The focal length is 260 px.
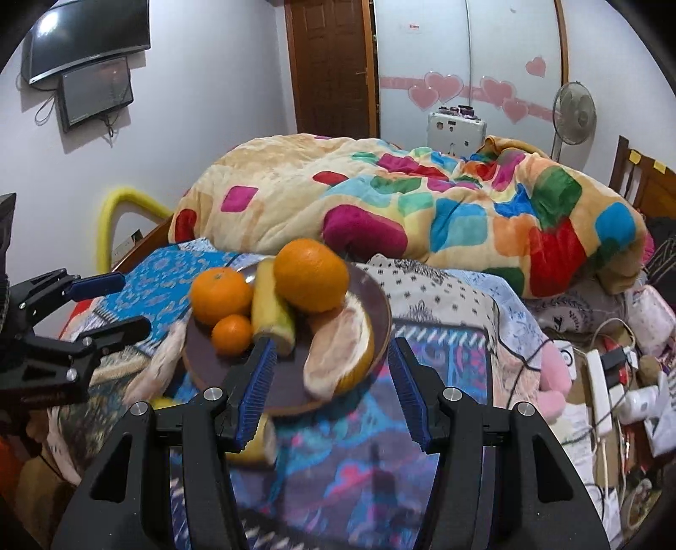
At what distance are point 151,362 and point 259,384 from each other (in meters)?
0.156

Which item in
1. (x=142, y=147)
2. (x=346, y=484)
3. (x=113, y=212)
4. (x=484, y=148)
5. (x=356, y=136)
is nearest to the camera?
(x=346, y=484)

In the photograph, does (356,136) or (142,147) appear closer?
(142,147)

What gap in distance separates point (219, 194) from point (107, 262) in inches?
33.27

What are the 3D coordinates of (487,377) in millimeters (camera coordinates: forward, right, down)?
(181, 133, 81)

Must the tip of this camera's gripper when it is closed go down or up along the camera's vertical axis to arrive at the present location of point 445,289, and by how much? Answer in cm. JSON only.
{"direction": "up", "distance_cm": 2.7}

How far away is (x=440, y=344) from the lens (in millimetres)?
214

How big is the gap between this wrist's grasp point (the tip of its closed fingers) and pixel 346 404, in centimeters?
7.8

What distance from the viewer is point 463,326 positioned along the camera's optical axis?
0.223m

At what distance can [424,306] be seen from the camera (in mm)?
248

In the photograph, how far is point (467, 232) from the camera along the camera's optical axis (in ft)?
1.449

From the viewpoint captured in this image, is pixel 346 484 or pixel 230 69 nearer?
pixel 346 484

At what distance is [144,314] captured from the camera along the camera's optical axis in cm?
27.3

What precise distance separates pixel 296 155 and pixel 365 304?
684 millimetres

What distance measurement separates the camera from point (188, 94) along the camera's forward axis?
115.5 centimetres

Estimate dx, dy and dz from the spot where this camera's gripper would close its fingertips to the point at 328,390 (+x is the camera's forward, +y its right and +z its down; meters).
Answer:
(0.028, -0.003, 0.034)

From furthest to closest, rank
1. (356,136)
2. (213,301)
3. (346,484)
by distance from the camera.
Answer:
(356,136) > (213,301) > (346,484)

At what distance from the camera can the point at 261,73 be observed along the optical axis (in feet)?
5.783

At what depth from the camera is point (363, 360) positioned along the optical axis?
0.558 ft

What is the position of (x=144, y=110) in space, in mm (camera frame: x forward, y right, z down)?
(907, -1001, -913)

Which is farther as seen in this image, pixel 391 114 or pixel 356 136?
pixel 356 136

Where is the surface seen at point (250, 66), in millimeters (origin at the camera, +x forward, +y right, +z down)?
(1593, -682, -1820)

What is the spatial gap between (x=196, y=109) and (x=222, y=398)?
6.120ft

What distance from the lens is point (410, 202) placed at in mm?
511

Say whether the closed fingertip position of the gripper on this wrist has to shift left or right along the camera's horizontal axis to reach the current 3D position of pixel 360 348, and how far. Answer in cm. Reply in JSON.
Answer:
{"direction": "right", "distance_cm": 2.0}

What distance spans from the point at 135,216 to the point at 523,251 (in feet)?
5.192

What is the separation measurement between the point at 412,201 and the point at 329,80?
2.340 metres
